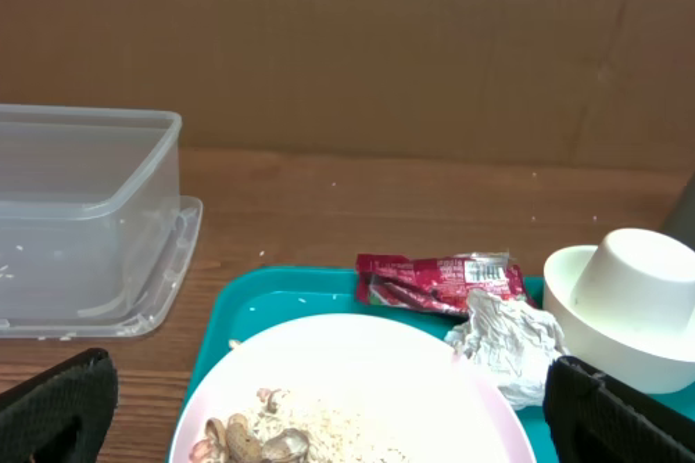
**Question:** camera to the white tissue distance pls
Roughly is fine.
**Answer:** 28 cm.

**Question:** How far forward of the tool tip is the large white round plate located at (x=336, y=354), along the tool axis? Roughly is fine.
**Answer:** 15 cm.

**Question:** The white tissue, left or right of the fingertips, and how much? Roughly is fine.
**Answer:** Right: 11 cm.

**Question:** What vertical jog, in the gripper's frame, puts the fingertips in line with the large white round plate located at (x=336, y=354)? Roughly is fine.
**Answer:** Down: 14 cm.

